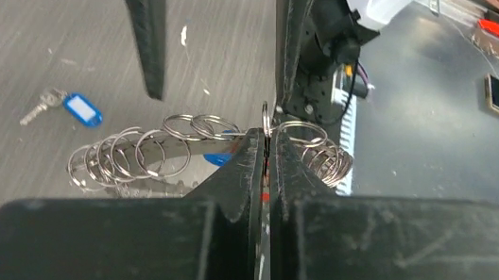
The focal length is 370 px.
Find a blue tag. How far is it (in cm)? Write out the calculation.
Position in the image: (77, 104)
Edge pixels: (68, 95), (97, 125)
Span in pixels = sqrt((97 - 68)^2 + (125 - 95)^2) = 42 px
Real span: about 4.8 cm
Distance from the camera = focal length * real span / span in pixels = 370 * 4.8 / 42 = 42.3 cm
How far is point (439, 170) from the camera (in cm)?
58.5
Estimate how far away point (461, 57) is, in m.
0.738
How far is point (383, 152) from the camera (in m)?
0.560
